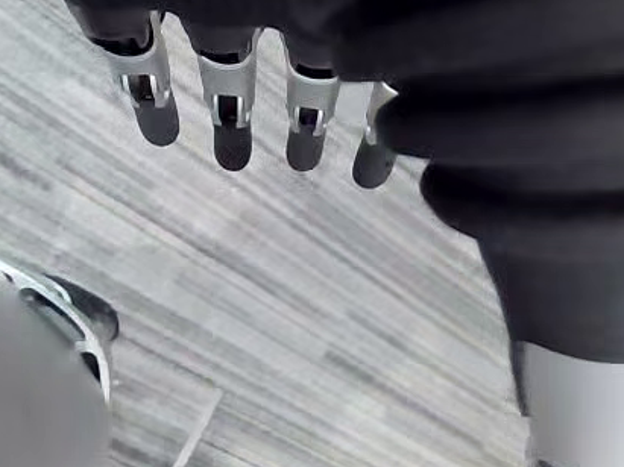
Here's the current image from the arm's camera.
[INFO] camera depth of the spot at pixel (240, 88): 15 centimeters
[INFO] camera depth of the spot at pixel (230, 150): 19 centimeters
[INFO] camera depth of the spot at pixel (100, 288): 57 centimeters
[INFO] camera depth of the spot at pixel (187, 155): 63 centimeters
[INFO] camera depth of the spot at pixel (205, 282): 61 centimeters
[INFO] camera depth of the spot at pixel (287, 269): 65 centimeters
